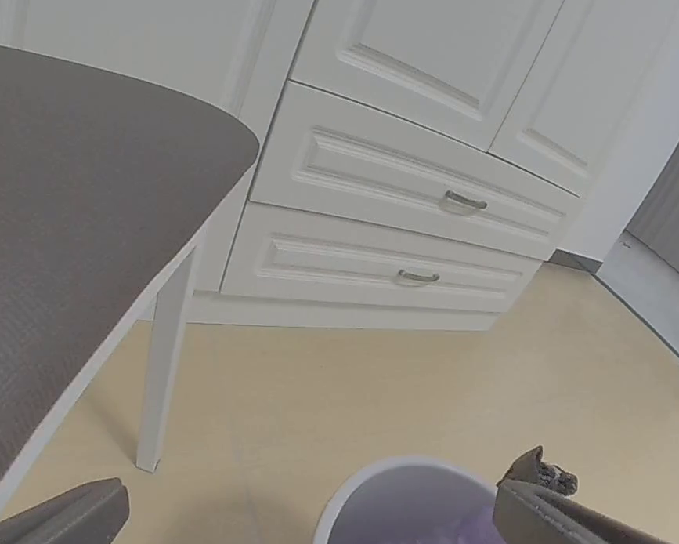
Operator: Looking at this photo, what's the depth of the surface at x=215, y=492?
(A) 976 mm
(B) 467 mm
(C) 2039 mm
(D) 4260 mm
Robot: (B) 467 mm
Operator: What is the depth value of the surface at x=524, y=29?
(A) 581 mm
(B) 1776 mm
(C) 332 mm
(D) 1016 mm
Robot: (A) 581 mm
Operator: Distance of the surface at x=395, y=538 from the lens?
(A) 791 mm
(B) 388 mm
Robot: (B) 388 mm
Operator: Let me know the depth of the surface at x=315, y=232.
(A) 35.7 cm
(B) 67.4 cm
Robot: (B) 67.4 cm
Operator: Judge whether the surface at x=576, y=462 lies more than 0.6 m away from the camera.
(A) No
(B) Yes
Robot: (B) Yes
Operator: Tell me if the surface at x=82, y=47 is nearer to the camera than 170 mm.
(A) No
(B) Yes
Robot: (A) No
